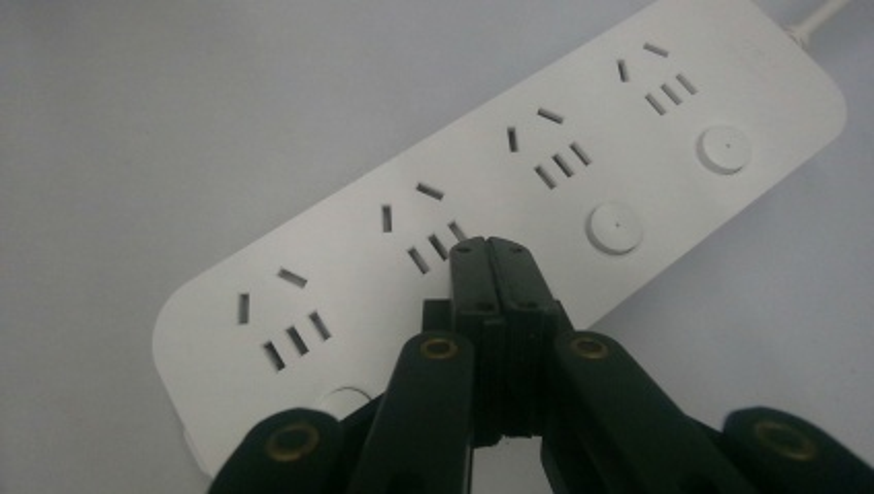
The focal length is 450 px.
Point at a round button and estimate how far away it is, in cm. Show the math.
Position in the image: (613, 227)
Edges: (586, 228), (640, 228)
Apparent span = 640 − 586 = 54 px
Actual span ≈ 1.4 cm
Depth = focal length × actual span ÷ apparent span = 450 × 1.4 ÷ 54 = 11.7 cm
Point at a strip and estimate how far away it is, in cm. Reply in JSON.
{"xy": [359, 248], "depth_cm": 11.7}
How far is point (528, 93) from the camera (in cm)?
13.1
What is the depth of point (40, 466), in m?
0.126
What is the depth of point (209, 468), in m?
0.101
